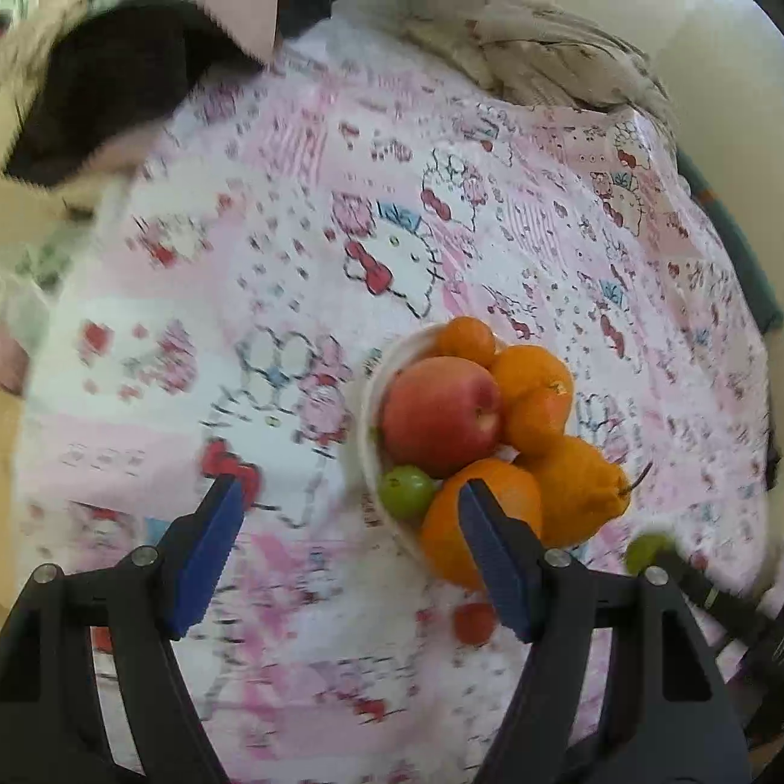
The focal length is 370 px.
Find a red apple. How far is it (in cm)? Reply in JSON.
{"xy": [441, 414], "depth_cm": 21.3}
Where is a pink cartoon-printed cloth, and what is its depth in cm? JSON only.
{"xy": [287, 211], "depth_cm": 30.2}
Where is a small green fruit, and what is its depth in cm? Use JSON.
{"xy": [405, 491], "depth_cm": 21.2}
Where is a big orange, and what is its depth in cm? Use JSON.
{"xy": [445, 533], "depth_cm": 18.4}
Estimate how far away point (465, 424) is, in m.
0.212
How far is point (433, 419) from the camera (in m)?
0.215
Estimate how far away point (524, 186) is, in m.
0.448
